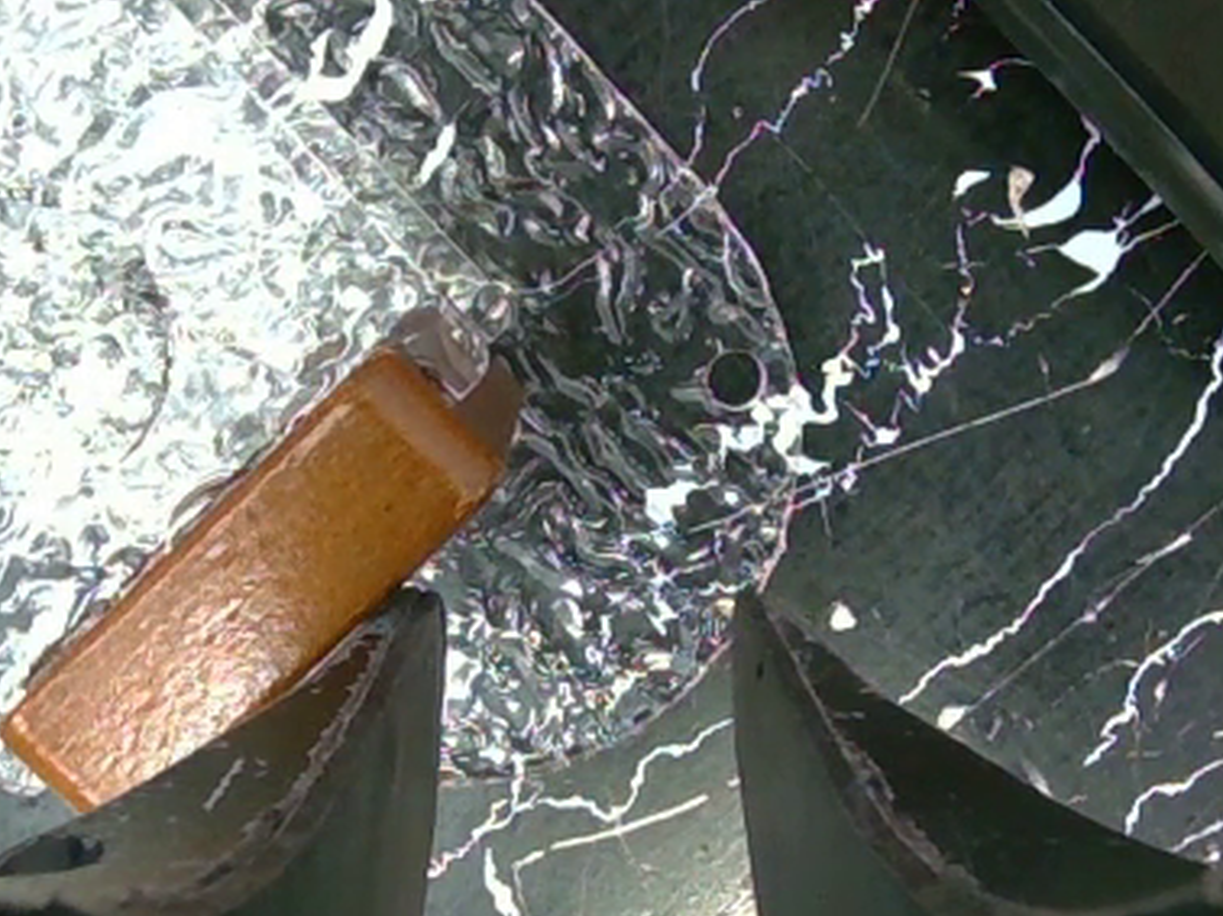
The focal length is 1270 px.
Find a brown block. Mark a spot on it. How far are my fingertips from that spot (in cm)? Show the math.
Where the fingertips would meet: at (593, 629), depth: about 14.9 cm
Brown block: at (318, 532), depth: about 13.0 cm
Forward = object depth - fingertip depth = 13.0 - 14.9 = -1.9 cm
Right of the fingertips: about -2.8 cm
Down from the fingertips: about -1.2 cm
Straight-line distance = sqrt(forward^2 + right^2 + down^2) = sqrt((-1.9)^2 + (-2.8)^2 + (-1.2)^2) = 3.6 cm
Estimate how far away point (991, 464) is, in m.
0.214
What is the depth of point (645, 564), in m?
0.214
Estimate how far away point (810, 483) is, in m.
0.214
